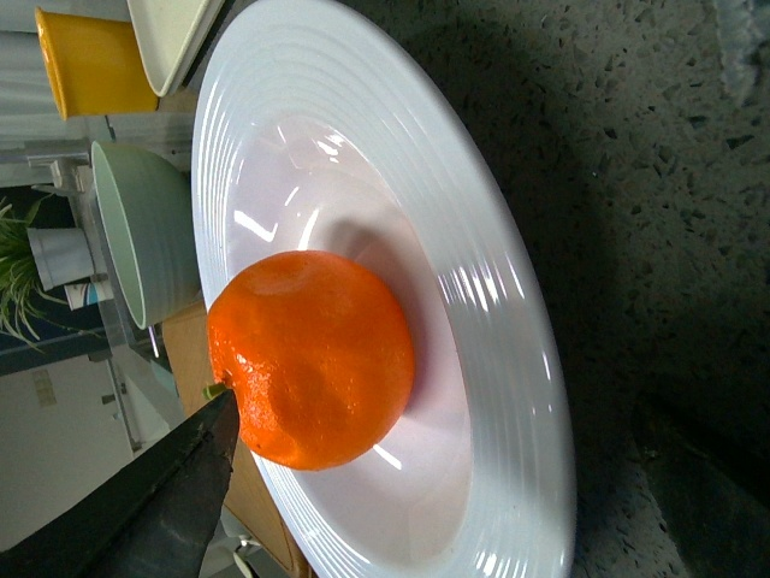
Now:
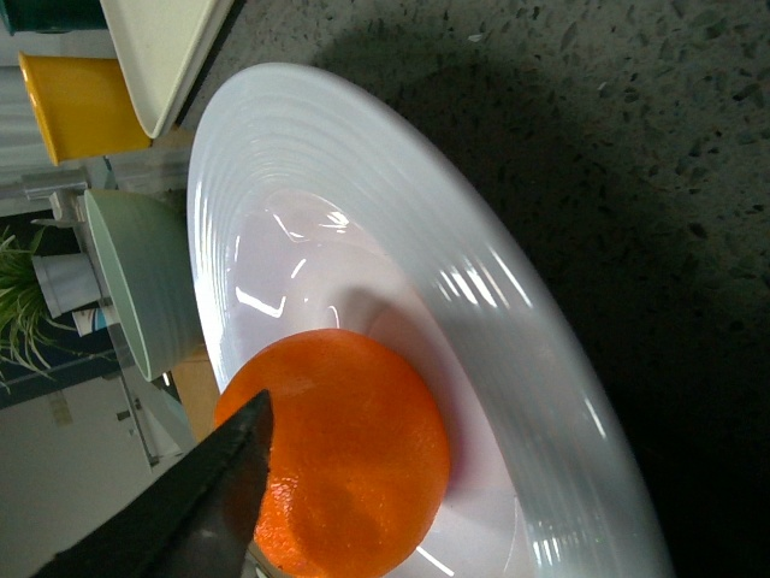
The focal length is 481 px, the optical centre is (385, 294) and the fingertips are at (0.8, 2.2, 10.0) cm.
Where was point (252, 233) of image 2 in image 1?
[256, 158]
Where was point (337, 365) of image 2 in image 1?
[320, 272]
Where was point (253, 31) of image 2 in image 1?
out of view
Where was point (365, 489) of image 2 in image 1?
[336, 371]
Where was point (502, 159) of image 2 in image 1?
[467, 88]
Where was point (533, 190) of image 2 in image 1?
[490, 113]
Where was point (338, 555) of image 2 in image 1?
[310, 429]
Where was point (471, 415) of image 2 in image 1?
[439, 338]
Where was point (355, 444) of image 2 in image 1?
[330, 330]
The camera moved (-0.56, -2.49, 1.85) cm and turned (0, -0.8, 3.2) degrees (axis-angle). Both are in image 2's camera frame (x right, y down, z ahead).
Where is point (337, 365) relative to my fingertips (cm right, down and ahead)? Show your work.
In image 1: (320, 272)
Lens distortion: small
Corrected for the turn = (320, 272) rotated by (0, 0.8, -3.2) degrees = (326, 276)
Parallax in y = 276 − 365 = -89 px
Pixels from centre = 276 − 294 = -18 px
Depth = (focal length × move down − pixels from centre × move ahead) ÷ parallax = (481 × (-2.49) − (-18) × 1.85) ÷ (-89) = (-1197.69 − (-33.3)) ÷ (-89) = -1164.39 ÷ (-89) = 13.1 cm
Right of the camera = (x − centre x) × depth ÷ focal length = (337 − 385) × 13.1 ÷ 481 = -1.3 cm
Down from the camera = (y − centre y) × depth ÷ focal length = (365 − 294) × 13.1 ÷ 481 = 1.9 cm
Offset = (right, down, depth) − fingertips = (-1.3, 1.9, 13.1) − (0.8, 2.2, 10.0) = (-2.1, -0.3, 3.1) cm
Between the fingers? no
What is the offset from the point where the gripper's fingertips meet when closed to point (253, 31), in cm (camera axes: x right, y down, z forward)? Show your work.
In image 1: out of view, so can't triangulate
Estimated depth ≈ 18.4 cm
Right of the camera = (x − centre x) × depth ÷ focal length = (253 − 385) × 18.4 ÷ 481 = -5.0 cm
Down from the camera = (y − centre y) × depth ÷ focal length = (31 − 294) × 18.4 ÷ 481 = -10.1 cm
Offset = (right, down, depth) − fingertips = (-5.0, -10.1, 18.4) − (0.8, 2.2, 10.0) = (-5.8, -12.3, 8.4) cm
Between the fingers? no
